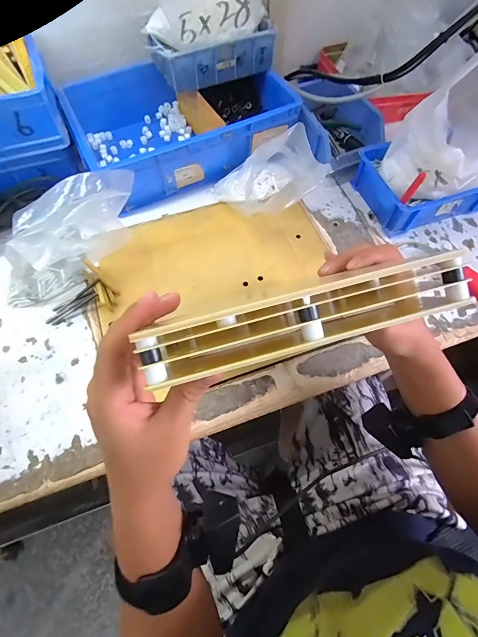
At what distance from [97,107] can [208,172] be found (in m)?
0.26

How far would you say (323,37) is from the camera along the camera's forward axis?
667 millimetres

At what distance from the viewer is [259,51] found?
1.778 ft

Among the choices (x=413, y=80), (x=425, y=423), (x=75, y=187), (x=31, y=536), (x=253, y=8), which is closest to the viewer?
(x=425, y=423)

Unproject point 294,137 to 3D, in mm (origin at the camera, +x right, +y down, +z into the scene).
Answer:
(81, -265, 476)

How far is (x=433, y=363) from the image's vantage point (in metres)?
0.32

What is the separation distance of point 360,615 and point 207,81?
2.350 feet

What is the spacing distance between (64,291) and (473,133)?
67.5cm

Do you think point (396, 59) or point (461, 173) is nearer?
point (461, 173)

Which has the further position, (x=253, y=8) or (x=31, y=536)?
(x=31, y=536)

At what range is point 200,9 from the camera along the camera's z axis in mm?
469

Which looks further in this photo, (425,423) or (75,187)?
(75,187)

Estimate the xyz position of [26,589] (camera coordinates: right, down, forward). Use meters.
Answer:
(-0.628, 0.802, 0.963)

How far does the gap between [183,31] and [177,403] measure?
560 mm

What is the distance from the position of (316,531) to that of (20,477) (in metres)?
0.37

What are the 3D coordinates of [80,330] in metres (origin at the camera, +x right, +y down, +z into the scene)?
(-0.228, 0.017, 0.469)

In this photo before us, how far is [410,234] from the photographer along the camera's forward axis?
536 millimetres

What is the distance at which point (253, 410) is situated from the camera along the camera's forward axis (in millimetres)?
420

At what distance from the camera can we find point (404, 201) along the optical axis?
479mm

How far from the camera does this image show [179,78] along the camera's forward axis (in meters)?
0.53

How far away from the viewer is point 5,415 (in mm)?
416

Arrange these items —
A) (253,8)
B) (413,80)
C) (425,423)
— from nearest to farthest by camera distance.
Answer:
(425,423) < (253,8) < (413,80)

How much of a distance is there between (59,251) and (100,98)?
15.26 inches
